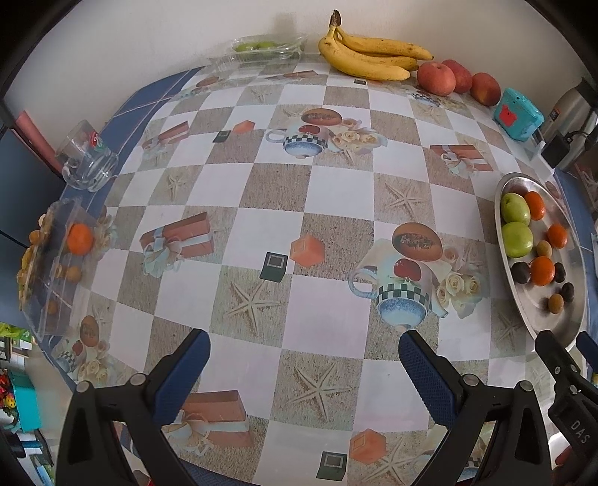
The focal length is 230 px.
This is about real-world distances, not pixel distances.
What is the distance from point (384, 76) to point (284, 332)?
1.352 feet

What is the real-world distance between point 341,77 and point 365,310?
37.6 centimetres

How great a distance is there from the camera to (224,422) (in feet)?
0.497

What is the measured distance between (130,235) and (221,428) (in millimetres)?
235

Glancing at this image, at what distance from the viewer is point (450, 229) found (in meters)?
0.197

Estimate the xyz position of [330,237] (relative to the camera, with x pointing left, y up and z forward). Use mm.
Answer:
(-25, 23, 202)

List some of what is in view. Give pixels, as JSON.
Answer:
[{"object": "clear box", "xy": [56, 262]}, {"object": "glass mug", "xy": [88, 161]}]

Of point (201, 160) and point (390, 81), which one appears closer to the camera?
point (201, 160)

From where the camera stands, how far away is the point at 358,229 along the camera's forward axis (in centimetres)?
20.3

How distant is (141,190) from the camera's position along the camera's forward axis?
24.3 cm

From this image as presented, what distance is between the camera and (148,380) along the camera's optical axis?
0.062 metres

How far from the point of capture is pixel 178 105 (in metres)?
0.298

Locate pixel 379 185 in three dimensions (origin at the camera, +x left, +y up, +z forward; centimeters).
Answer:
(-7.9, 8.0, 21.8)

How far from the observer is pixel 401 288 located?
7.15 inches

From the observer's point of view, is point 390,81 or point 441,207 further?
point 390,81

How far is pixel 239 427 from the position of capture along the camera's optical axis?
0.150m

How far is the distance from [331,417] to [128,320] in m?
0.221

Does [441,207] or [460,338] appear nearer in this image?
[460,338]
